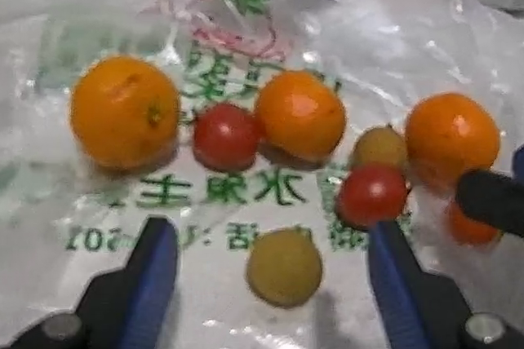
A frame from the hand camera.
Switching this landscape shot to portrait by rotating it 90 degrees to the left, is the large orange at (124, 112) above or below the small yellow-brown round fruit at (282, 271)?
1: below
2: above
Answer: 1
Imagine a barrier running down the left edge of the frame. Which would be nearer to it sideways, the large orange at (124, 112) or the small yellow-brown round fruit at (282, 271)?
1: the large orange
2: the small yellow-brown round fruit
Answer: 1
